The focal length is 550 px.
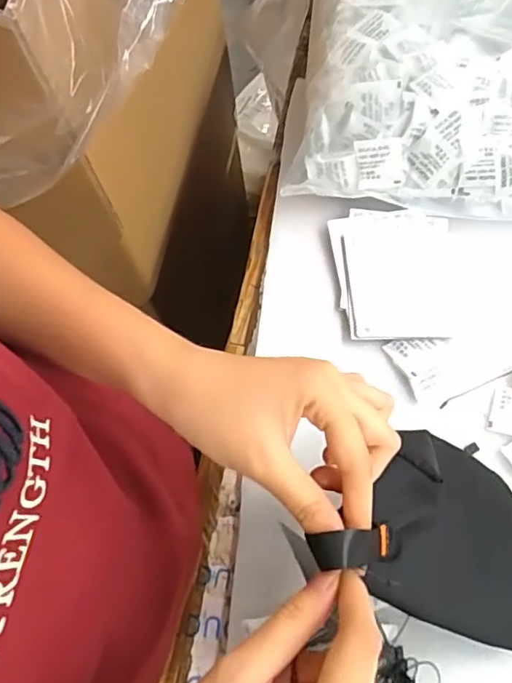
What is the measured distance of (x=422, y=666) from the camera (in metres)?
0.360

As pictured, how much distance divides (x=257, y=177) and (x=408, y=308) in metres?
0.924

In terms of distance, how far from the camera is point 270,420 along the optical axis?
0.834 ft

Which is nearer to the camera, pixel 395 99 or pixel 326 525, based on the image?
pixel 326 525

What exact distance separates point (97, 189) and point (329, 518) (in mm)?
386

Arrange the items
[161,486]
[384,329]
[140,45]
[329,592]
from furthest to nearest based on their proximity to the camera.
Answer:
[384,329], [140,45], [161,486], [329,592]

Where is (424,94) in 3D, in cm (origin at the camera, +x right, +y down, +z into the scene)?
(14.8, -21.7, 45.3)

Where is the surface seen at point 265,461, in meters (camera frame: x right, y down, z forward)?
(0.005, 0.053, 0.254)

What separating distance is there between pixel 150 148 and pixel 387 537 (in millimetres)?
740

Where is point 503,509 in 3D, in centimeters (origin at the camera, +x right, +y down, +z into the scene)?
(16.6, 11.1, 36.2)

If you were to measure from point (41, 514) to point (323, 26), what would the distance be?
1.670ft

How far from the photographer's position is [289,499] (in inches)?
10.04

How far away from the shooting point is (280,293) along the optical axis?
0.485 m

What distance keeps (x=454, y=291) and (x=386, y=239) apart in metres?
0.077

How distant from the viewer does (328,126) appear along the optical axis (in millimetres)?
481

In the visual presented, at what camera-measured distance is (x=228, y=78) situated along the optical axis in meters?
0.997

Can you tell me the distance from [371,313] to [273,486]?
9.12 inches

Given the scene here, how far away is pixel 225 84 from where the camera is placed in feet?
3.279

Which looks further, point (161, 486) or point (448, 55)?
point (448, 55)

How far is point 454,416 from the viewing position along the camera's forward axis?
422 mm

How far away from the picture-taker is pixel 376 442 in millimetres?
276

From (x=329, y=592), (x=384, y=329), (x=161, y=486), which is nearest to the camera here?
(x=329, y=592)

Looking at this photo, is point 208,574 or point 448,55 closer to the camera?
point 208,574
